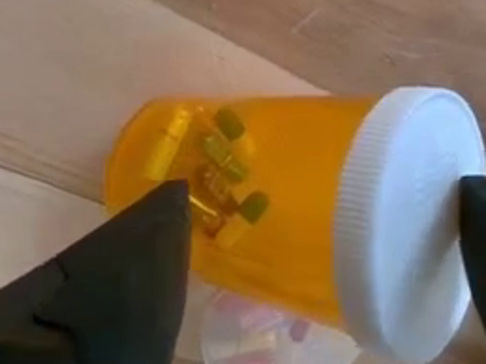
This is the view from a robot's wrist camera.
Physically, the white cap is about 0.043 m in length.
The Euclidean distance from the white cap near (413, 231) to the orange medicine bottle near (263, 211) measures 0.025 m.
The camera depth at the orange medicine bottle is 0.103 m.
